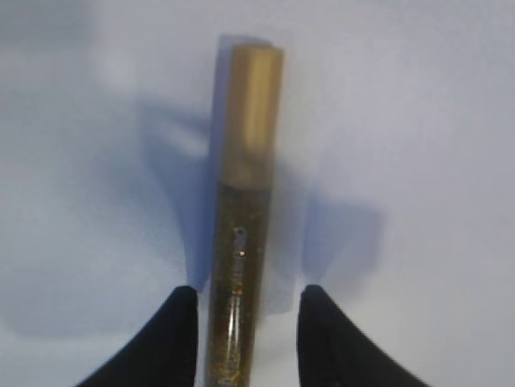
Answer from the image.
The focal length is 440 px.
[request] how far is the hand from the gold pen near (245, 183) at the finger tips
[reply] 3.9 centimeters
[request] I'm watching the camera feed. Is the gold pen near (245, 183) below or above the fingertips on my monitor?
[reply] above
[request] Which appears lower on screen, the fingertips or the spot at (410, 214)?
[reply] the fingertips
